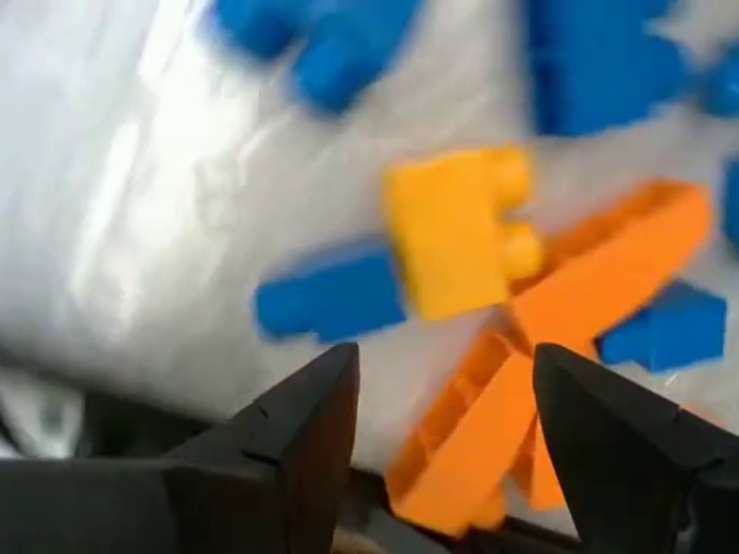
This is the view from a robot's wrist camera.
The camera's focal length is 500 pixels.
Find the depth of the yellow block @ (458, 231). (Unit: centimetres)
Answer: 19.3 cm
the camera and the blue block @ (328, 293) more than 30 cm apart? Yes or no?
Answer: no
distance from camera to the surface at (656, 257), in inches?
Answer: 8.3 in
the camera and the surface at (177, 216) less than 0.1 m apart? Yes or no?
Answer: no
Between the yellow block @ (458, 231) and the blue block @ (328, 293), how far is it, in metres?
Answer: 0.056 m
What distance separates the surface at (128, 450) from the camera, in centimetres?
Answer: 21.3 cm
